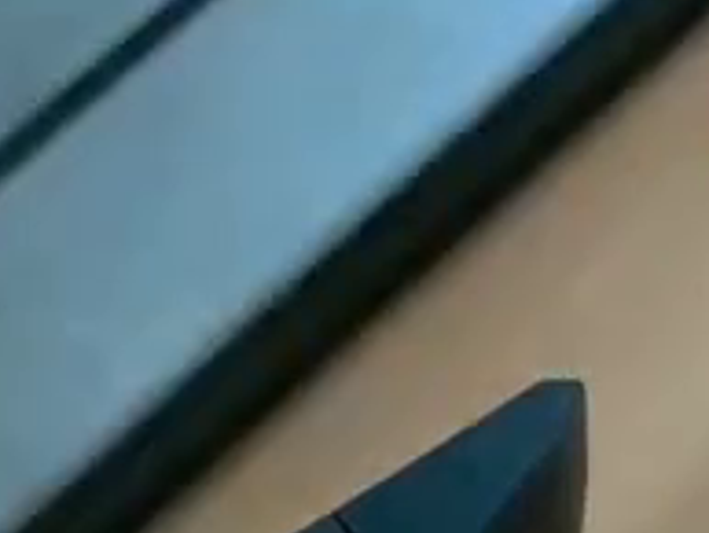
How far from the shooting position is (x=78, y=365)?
1.590 meters

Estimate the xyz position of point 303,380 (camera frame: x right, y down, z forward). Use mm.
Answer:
(-13, 33, 360)

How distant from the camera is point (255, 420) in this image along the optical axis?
361 millimetres

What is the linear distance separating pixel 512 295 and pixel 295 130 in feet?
4.263

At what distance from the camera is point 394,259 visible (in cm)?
34.9

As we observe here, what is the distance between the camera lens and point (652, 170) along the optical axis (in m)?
0.336

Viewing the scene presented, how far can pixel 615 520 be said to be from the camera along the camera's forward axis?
0.297 m

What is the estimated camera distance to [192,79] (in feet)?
5.748

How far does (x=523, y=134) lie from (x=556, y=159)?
0.048 feet

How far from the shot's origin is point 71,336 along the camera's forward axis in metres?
1.617

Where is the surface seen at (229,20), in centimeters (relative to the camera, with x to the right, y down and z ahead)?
(-16.8, -35.3, 178.1)

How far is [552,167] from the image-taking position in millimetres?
352

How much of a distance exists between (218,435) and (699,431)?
5.44 inches

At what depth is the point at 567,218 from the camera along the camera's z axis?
1.122 ft

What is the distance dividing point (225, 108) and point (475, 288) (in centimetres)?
138.3

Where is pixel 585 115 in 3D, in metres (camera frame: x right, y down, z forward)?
(0.069, -0.045, 0.352)
